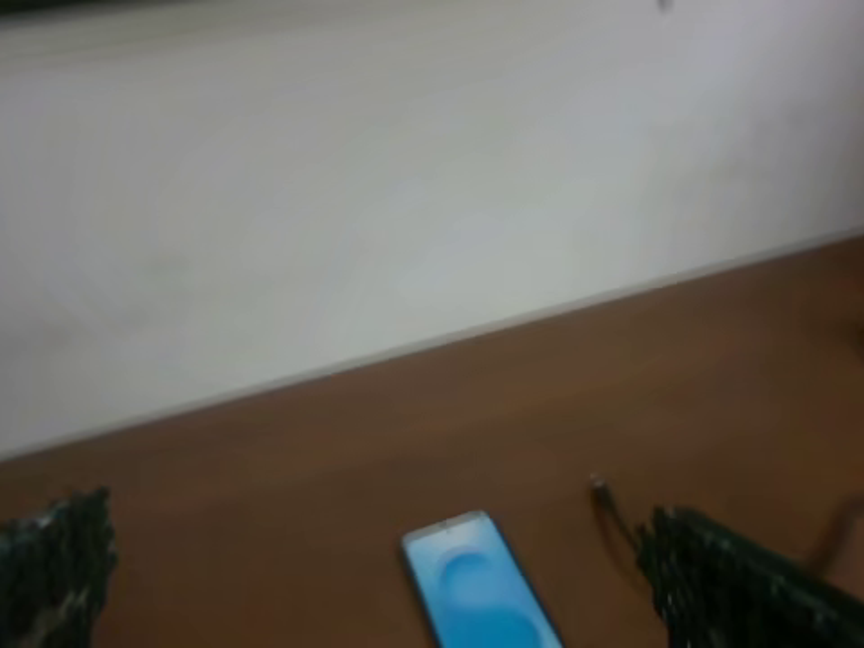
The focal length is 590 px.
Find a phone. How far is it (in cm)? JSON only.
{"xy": [483, 605], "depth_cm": 40.4}
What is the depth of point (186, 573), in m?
0.464
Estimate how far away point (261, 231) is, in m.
0.575
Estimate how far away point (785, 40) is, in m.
0.626
